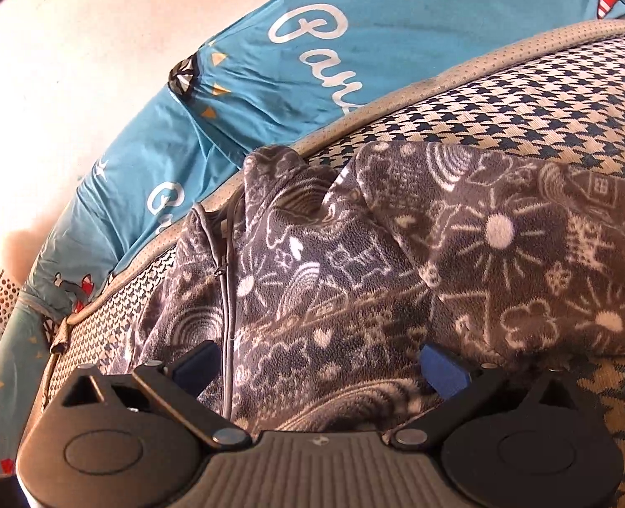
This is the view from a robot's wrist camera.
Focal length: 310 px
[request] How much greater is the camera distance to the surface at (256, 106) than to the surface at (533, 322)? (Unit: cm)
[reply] 22.1cm.
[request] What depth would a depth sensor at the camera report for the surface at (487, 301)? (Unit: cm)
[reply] 13.5cm.
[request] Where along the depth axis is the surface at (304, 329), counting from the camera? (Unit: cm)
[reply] 18.0cm.
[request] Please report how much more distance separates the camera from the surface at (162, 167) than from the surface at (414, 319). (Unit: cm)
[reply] 22.4cm.
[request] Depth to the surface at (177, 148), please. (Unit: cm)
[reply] 36.5cm.
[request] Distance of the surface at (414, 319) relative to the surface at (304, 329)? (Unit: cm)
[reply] 6.4cm.
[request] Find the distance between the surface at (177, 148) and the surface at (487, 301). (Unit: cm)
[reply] 38.6cm.
